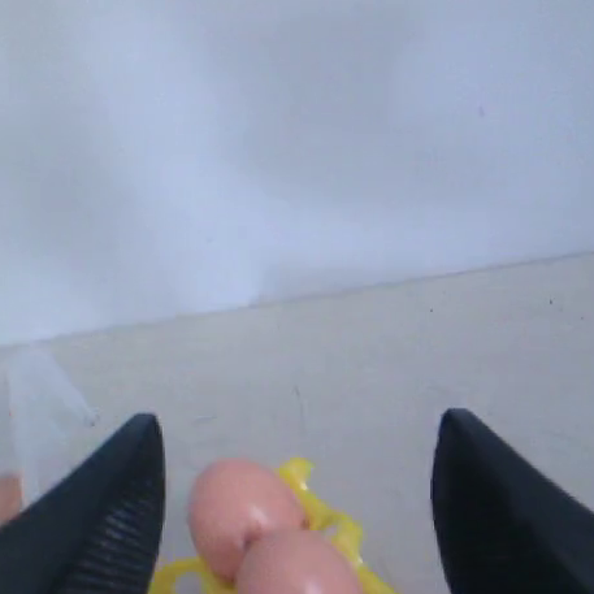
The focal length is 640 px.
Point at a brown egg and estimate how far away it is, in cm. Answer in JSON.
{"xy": [241, 501], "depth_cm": 24.5}
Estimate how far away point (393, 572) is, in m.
0.265
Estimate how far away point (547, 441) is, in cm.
28.2
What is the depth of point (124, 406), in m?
0.482
